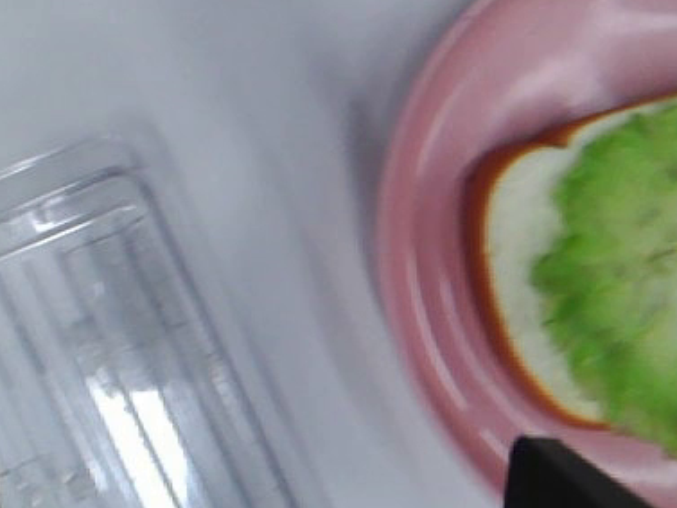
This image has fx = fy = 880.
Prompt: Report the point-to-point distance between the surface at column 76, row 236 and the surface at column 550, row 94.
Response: Somewhere around 6.4 in.

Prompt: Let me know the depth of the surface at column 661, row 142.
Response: Looks like 11.2 in.

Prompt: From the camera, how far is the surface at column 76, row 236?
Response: The surface at column 76, row 236 sits about 11.3 in away.

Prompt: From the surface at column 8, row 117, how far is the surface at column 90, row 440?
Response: Estimated: 4.3 in.

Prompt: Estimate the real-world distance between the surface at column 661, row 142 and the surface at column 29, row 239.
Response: The distance is about 7.9 in.

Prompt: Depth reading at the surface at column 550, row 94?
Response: About 12.0 in from the camera.

